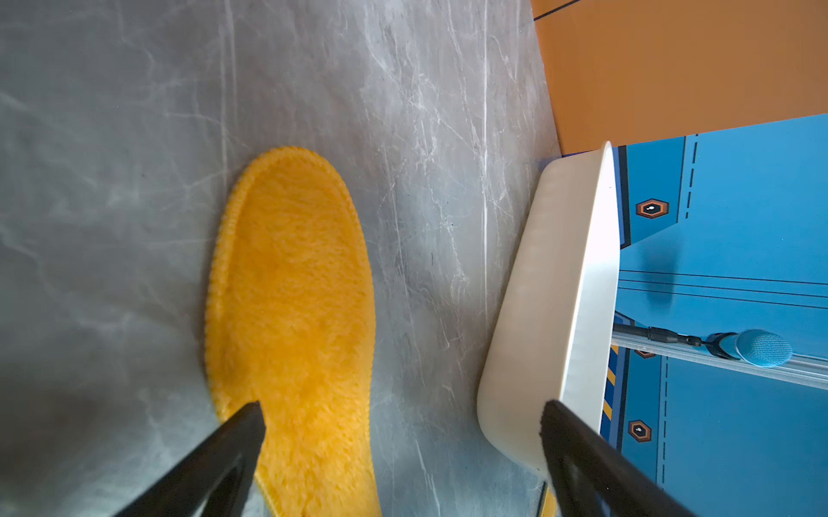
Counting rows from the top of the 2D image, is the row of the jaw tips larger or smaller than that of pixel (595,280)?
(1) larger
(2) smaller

1

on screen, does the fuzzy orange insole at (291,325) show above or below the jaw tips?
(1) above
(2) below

1

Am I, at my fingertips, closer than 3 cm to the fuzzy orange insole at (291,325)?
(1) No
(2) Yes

1

